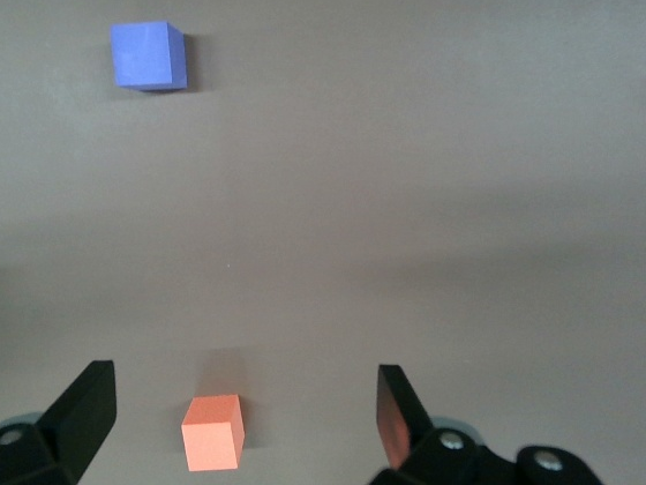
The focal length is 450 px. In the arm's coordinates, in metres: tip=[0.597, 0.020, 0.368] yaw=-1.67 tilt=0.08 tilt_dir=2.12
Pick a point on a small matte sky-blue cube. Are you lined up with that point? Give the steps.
Small matte sky-blue cube: at (150, 46)
Where the gripper would land: (287, 208)
Offset right in the picture ≈ -0.134 m
Offset up in the picture ≈ 0.177 m
Picture right, in the arm's axes = (cos(yaw), sin(yaw)) = (cos(-1.67), sin(-1.67)) = (-0.099, -0.995)
Picture up, in the arm's axes = (-sin(yaw), cos(yaw)) = (0.995, -0.099)
Move = offset right × picture right + offset up × picture up = -0.134 × (-0.099, -0.995) + 0.177 × (0.995, -0.099) = (0.189, 0.116) m
Target = tip + move = (0.597, 0.020) + (0.189, 0.116) = (0.786, 0.136) m
Distance to move = √(0.189² + 0.116²) = 0.222 m
Lined up (within 0.02 m)? 0.222 ≥ 0.02, so no
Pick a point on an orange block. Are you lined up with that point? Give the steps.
Orange block: at (213, 435)
Where the gripper would land: (287, 208)
Offset right in the picture ≈ -0.089 m
Offset up in the picture ≈ -0.265 m
Picture right, in the arm's axes = (cos(yaw), sin(yaw)) = (cos(-1.67), sin(-1.67)) = (-0.099, -0.995)
Picture up, in the arm's axes = (-sin(yaw), cos(yaw)) = (0.995, -0.099)
Move = offset right × picture right + offset up × picture up = -0.089 × (-0.099, -0.995) + (-0.265) × (0.995, -0.099) = (-0.255, 0.115) m
Target = tip + move = (0.597, 0.020) + (-0.255, 0.115) = (0.342, 0.135) m
Distance to move = √((-0.255)² + 0.115²) = 0.280 m
Lined up (within 0.02 m)? 0.280 ≥ 0.02, so no
